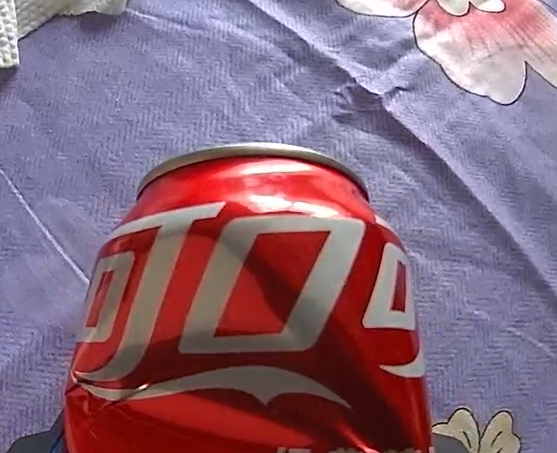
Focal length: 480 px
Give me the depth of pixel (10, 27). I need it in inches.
5.8 in.
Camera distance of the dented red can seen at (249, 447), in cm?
7.2 cm.
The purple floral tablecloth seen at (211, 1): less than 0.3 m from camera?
Yes.
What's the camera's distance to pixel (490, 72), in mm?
181 mm.
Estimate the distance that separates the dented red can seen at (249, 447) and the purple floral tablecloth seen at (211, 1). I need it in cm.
16.4 cm.
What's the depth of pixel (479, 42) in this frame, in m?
0.187 m.
